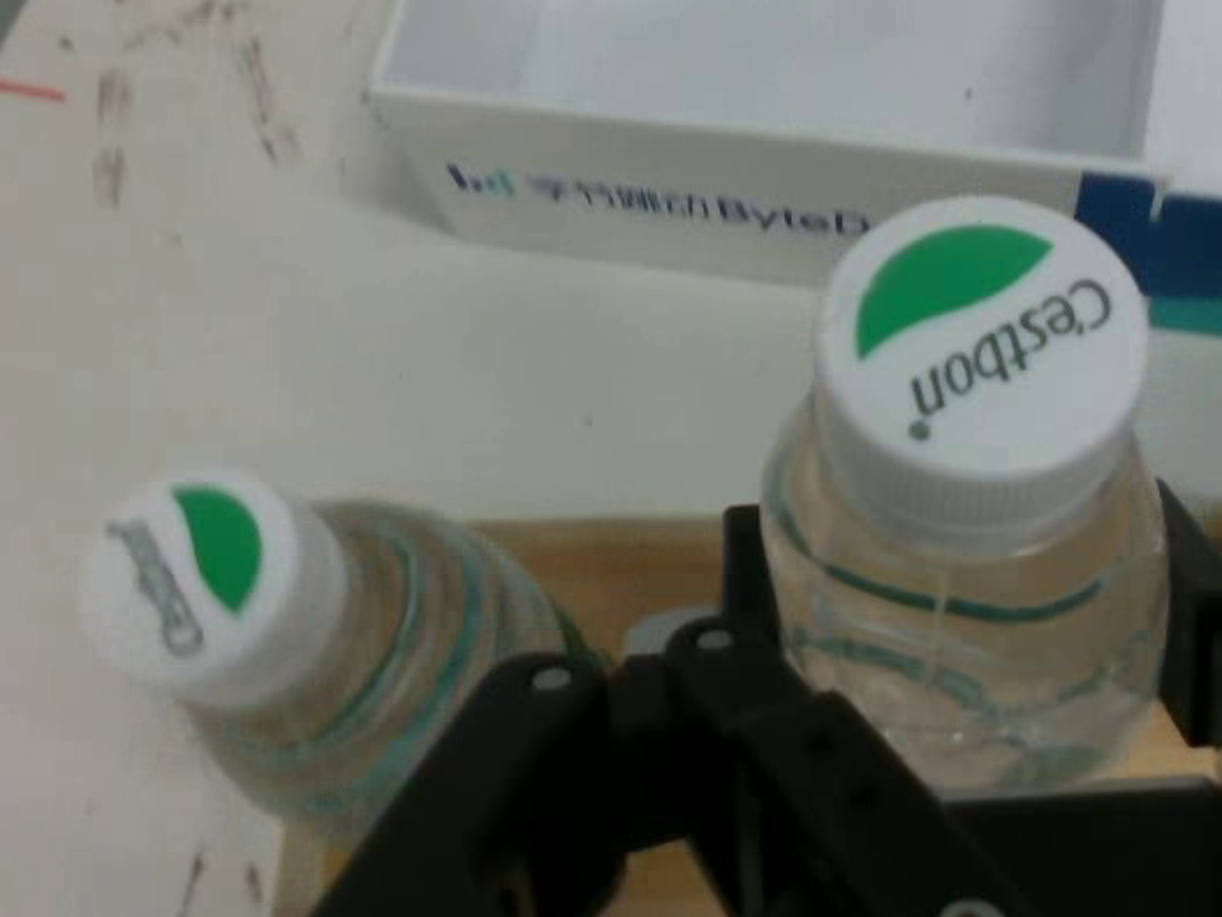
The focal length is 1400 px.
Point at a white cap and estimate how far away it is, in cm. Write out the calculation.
Location: (216, 580)
Opposite edges: (103, 533), (329, 645)
Size in the image = √((329 − 103)² + (645 − 533)²) = 252 px
Physical size ≈ 3.4 cm
Distance = focal length × physical size ÷ size in the image = 1400 × 3.4 ÷ 252 = 18.9 cm
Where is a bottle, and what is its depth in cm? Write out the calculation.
Location: (322, 637)
Opposite edges: (202, 738), (418, 512)
Size in the image = √((418 − 202)² + (738 − 512)²) = 313 px
Physical size ≈ 4.8 cm
Distance = focal length × physical size ÷ size in the image = 1400 × 4.8 ÷ 313 = 21.5 cm
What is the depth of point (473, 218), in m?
0.413
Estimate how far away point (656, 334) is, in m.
0.409
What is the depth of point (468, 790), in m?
0.123
